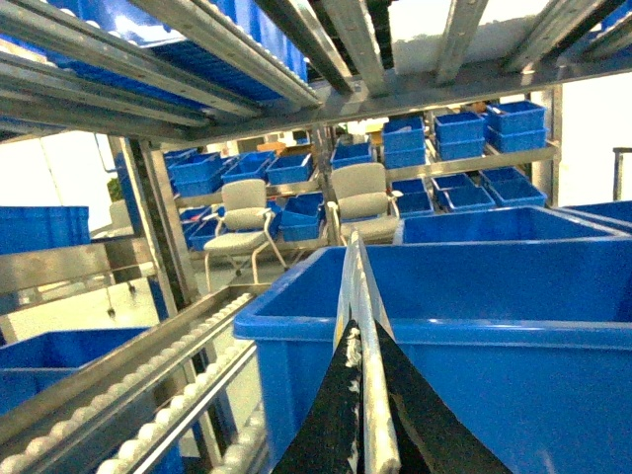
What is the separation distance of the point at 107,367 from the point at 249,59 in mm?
620

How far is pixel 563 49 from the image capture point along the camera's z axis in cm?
81.2

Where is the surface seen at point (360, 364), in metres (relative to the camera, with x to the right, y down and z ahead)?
(0.007, 0.025, 0.082)

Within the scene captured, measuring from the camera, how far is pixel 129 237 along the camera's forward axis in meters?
1.04

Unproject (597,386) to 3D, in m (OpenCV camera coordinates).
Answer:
(0.200, 0.105, 0.289)

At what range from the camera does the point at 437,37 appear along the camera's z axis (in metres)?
0.68

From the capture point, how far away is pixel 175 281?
3.397 feet

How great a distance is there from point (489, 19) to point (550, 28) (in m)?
0.10

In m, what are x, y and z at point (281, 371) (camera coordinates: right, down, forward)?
(-0.037, 0.108, 0.336)

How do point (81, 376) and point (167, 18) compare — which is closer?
point (167, 18)

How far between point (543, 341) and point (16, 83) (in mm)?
720

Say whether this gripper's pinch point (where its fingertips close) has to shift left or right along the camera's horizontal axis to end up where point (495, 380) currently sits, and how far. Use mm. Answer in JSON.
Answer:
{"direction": "right", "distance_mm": 122}

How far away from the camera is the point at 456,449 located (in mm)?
60

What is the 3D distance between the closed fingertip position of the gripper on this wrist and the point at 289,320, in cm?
23.4

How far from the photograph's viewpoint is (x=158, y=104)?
2.688 ft

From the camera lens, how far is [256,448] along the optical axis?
48.2 cm

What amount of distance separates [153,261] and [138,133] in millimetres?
336

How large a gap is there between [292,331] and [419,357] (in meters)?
0.10

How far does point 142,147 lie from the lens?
0.94 meters

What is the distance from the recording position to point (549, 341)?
275 mm

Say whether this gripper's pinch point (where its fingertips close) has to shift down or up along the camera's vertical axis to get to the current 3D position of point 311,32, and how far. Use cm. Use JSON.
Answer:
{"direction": "up", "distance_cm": 33.8}

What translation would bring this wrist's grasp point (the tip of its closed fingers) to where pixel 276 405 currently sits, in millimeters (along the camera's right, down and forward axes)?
(-52, 120, 248)

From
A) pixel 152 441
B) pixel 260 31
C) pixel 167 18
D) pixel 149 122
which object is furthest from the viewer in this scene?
pixel 149 122

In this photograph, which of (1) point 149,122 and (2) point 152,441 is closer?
(2) point 152,441

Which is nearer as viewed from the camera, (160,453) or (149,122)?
(160,453)

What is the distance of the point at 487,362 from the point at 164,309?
988 millimetres

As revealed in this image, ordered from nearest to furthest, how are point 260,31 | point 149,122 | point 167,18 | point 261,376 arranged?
point 261,376, point 167,18, point 260,31, point 149,122
